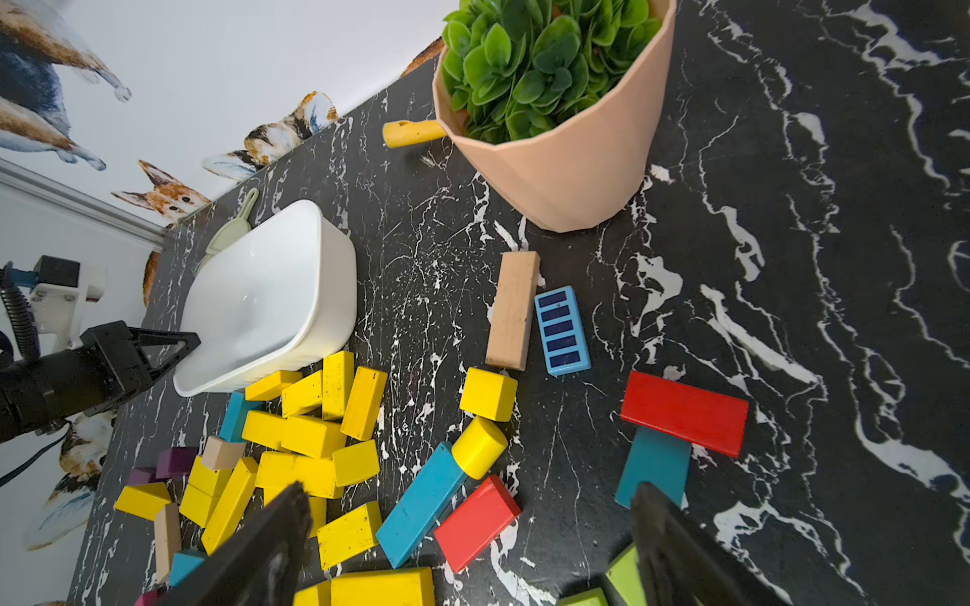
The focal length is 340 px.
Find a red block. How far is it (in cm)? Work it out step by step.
Pixel: (702, 417)
Edges: (678, 437), (691, 387)
Size in pixels = √((691 − 678)² + (437 − 387)²) = 52 px
Physical size ≈ 2.8 cm
Distance = focal length × physical size / size in pixels = 340 × 2.8 / 52 = 18.3 cm
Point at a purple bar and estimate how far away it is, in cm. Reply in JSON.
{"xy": [177, 459], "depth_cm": 42.9}
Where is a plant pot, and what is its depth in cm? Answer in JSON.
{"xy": [567, 175], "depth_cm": 19.5}
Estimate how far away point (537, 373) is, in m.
0.263
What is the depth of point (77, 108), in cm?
51.1
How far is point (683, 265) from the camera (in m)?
0.233
